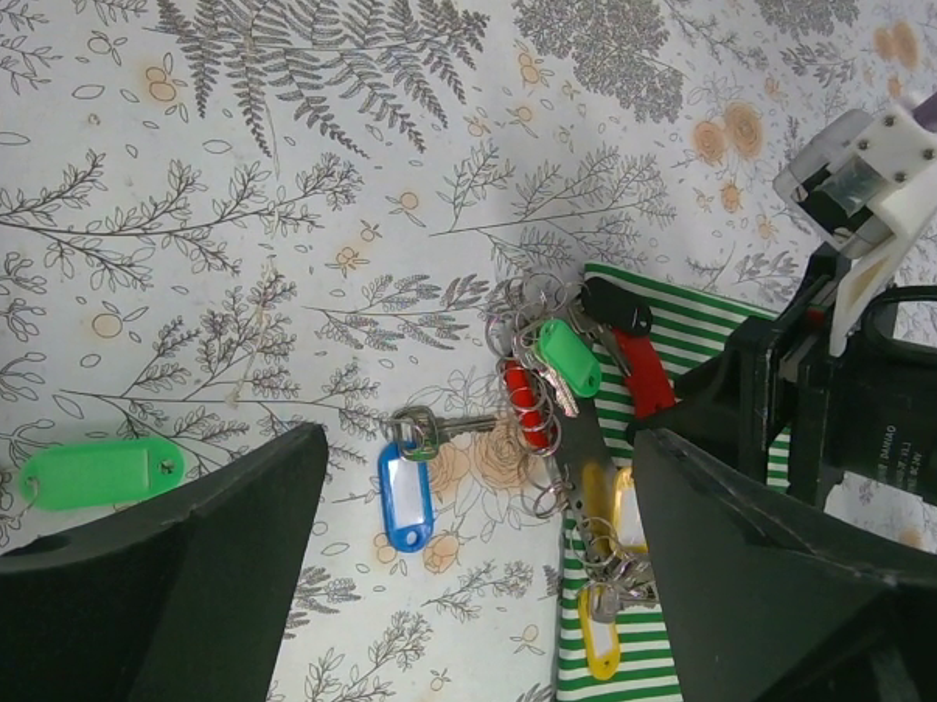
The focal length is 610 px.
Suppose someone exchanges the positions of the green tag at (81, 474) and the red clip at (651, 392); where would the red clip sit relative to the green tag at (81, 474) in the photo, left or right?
left

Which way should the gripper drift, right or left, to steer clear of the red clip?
left

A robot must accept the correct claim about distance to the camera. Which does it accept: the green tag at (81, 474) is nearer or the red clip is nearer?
the green tag is nearer

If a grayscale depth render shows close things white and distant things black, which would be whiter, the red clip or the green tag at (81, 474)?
the green tag

